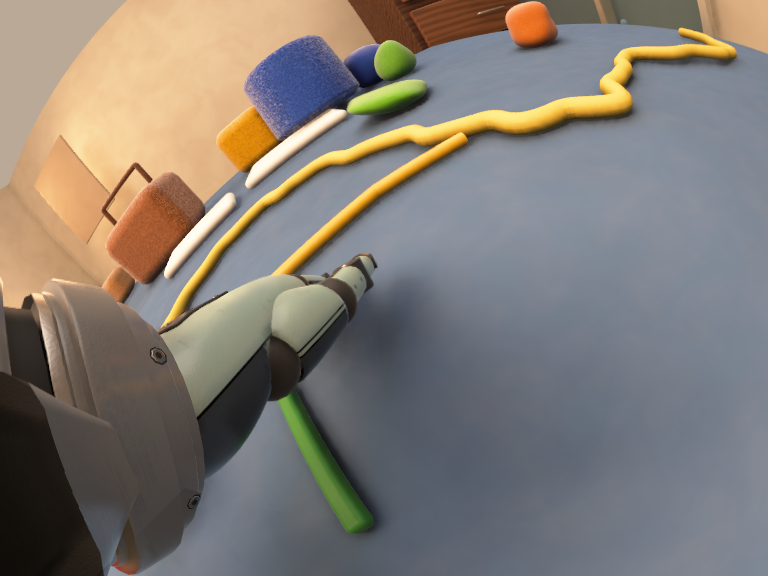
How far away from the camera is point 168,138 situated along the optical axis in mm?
2061

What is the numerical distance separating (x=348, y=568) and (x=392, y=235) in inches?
9.28

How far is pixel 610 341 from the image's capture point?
0.11 m

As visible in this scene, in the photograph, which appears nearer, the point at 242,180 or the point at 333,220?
the point at 333,220

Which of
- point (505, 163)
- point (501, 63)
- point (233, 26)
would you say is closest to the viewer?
point (505, 163)

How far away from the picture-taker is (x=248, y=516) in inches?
5.42

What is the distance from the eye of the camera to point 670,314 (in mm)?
94

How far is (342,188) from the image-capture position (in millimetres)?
379

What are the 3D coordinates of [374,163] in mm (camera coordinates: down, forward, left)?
(-171, 382, 13)

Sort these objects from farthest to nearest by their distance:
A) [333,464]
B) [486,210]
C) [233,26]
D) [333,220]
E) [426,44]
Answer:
1. [233,26]
2. [426,44]
3. [333,220]
4. [486,210]
5. [333,464]

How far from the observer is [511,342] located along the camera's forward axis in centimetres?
13.7

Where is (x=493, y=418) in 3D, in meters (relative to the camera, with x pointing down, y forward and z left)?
(0.059, 0.118, -0.049)

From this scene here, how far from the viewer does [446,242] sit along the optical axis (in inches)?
8.16

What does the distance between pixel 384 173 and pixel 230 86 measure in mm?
2791

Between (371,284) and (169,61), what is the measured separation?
322.3 cm

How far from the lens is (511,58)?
0.48m

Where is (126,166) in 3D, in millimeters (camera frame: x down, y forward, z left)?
(-1229, 2003, 2604)

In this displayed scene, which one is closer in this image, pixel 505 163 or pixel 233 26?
pixel 505 163

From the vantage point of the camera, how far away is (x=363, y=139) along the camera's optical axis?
0.50 meters

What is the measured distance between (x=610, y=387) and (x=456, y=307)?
0.315ft

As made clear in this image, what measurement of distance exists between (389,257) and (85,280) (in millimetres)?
4149

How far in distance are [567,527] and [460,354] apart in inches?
3.96
